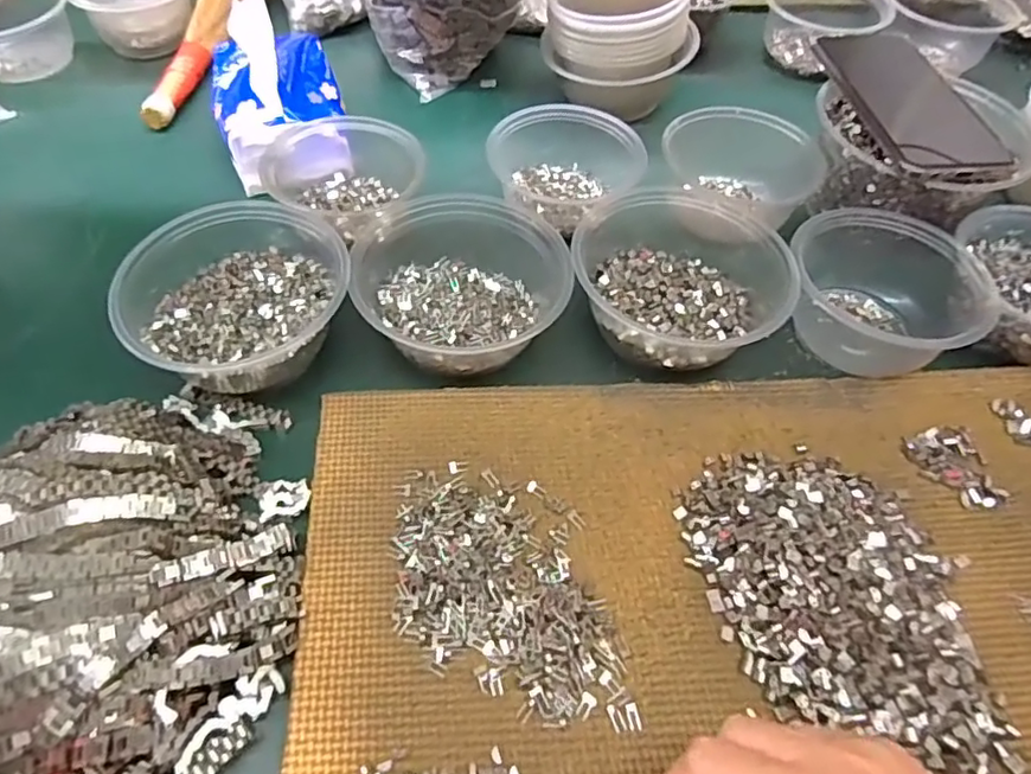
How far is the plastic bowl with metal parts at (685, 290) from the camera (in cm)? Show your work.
Edges: (574, 273), (799, 274)
Actual size: about 15.0 cm
Size in the image = sqrt((799 - 574)^2 + (274 - 273)^2) = 225 px
Focal length: about 680 px
Depth = focal length * actual size / size in the image = 680 * 15.0 / 225 = 45.3 cm
